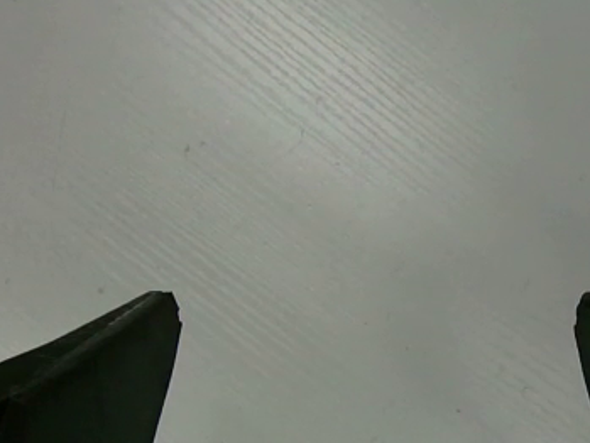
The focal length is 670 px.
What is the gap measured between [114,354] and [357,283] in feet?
0.535

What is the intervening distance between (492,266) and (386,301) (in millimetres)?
46

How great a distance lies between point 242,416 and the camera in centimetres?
27.3

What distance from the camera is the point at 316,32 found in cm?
29.1

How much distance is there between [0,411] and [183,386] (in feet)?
0.634

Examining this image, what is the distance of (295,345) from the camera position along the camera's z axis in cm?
27.4

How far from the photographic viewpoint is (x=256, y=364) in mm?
275

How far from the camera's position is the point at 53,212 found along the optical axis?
0.293m

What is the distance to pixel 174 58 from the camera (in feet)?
0.971

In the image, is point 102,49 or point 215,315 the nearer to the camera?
point 215,315

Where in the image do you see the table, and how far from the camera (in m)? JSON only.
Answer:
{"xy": [379, 65], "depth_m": 0.286}

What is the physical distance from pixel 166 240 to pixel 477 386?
5.56 inches

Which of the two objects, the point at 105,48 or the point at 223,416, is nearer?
the point at 223,416

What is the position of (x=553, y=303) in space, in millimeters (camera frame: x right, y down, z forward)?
(106, 34, 264)

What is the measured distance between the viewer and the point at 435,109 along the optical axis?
28.0cm

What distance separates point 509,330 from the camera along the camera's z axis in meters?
0.265

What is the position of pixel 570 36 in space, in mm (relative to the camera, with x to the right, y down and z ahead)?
(120, -81, 278)
